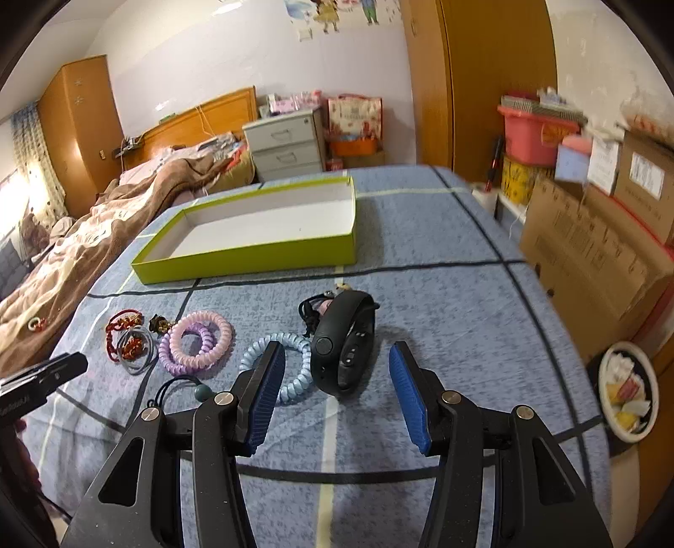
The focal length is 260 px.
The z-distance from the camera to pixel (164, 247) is 0.319 m.
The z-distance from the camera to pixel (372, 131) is 1.430 m.
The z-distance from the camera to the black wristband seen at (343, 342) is 0.122 m.
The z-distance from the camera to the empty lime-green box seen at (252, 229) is 0.318 m.
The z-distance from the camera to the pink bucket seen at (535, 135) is 0.600 m.
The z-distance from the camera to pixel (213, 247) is 0.304 m.
